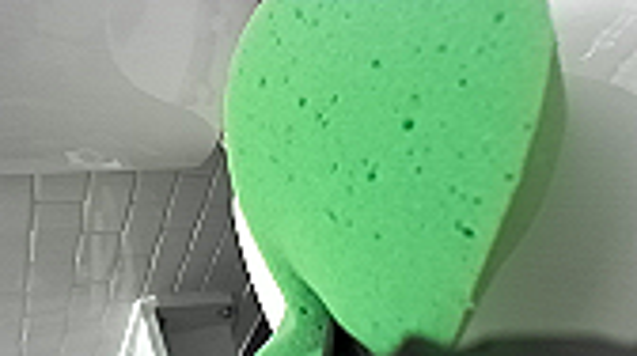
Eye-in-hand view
Find the real distance, not the image one, between pixel (119, 92) and pixel (89, 225). Reply in plain English.

41.9 cm or so.

Tell me the distance from the viewpoint to pixel (89, 85). Reply in plain English.

I'd say 35.9 cm.

what is distance of pixel (85, 274) to the camera
Reply in plain English.

Somewhere near 73.0 cm.

How much is the distance from pixel (89, 85) to pixel (111, 111)? Reply in plain English.

About 3.7 cm apart.

